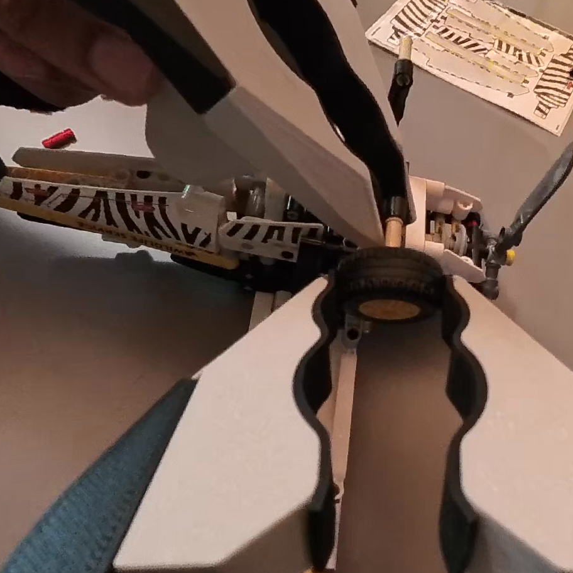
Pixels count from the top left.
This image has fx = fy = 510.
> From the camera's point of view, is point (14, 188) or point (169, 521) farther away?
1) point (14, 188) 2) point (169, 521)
1
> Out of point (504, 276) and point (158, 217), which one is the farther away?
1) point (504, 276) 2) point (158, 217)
1
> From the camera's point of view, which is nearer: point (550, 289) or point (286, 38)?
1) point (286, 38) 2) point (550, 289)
1
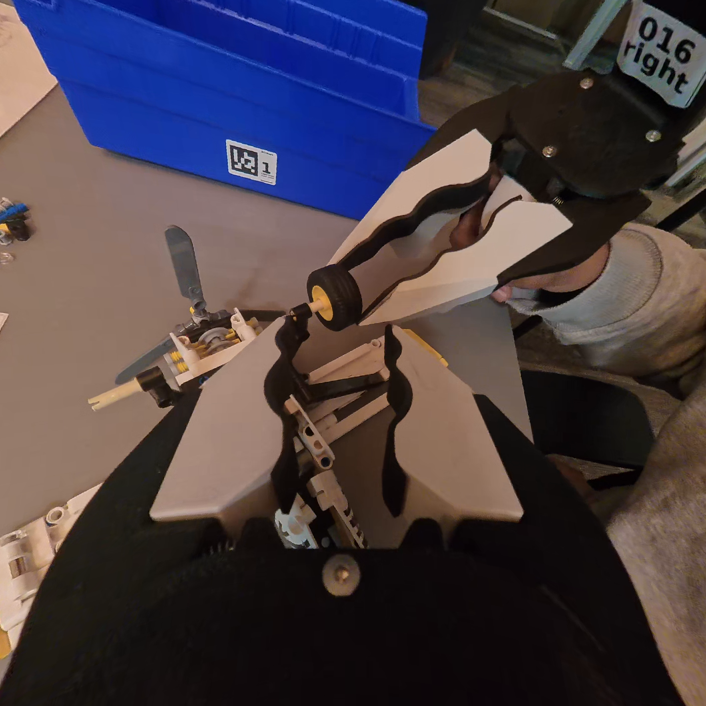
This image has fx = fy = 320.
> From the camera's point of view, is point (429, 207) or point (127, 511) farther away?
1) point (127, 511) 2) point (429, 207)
2
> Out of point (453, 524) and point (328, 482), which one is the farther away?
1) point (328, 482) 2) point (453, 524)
1
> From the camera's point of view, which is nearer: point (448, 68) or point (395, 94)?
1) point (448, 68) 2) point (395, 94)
2
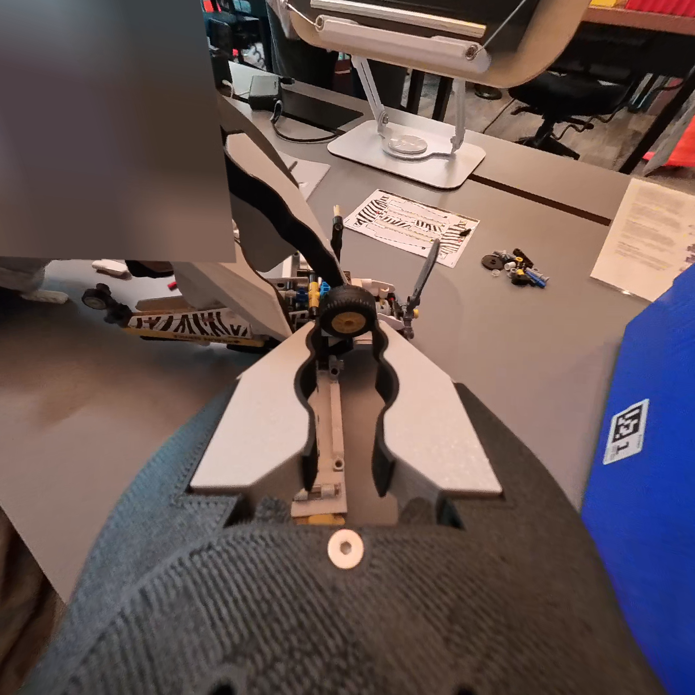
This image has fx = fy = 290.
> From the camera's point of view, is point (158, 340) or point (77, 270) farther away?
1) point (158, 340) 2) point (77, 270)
2
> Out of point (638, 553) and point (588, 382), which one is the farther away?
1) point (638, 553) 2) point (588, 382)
2
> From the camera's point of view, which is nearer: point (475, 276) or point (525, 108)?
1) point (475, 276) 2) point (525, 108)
1
